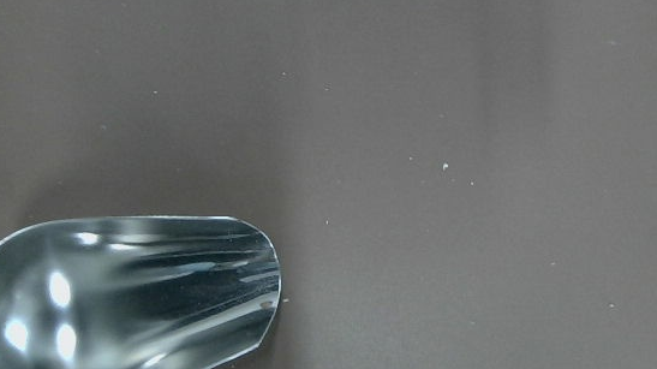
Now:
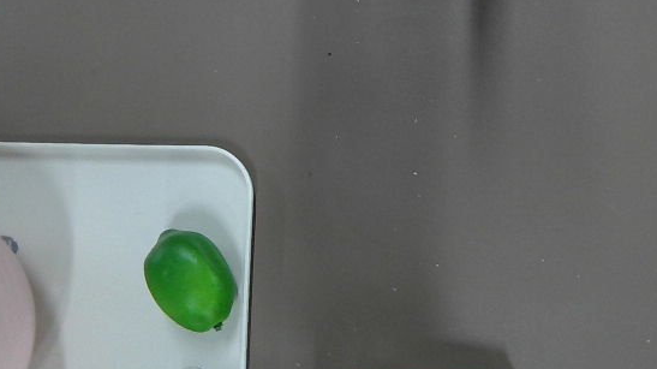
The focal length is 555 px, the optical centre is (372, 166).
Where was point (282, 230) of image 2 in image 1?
out of view
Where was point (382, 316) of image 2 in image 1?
[100, 158]
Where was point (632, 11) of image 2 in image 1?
out of view
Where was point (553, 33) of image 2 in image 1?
out of view
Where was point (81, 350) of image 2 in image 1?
out of view
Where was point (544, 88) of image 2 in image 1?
out of view
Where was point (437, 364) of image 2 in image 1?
[173, 209]
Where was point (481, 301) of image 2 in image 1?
[218, 128]
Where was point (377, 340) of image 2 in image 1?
[97, 188]
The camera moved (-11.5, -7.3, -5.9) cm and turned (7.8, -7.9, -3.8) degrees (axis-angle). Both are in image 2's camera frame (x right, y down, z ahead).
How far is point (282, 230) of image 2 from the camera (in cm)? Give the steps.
Match in image 1: out of view, so can't triangulate
Depth ≈ 39.5 cm
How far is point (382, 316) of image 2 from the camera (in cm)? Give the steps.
Match in image 1: (100, 158)
Lens distortion: small
With the camera's turn undone = (100, 158) rotated by (-7.8, 7.9, 3.8) degrees = (187, 218)
Disparity in x = 187 - 382 = -195 px
Pixels from centre = 187 - 372 = -185 px
Depth = (focal length × move right - pixels from centre × move ahead) / disparity = (555 × (-11.5) - (-185) × (-5.9)) / (-195) = (-6382.5 - 1091.5) / (-195) = -7474 / (-195) = 38.3 cm
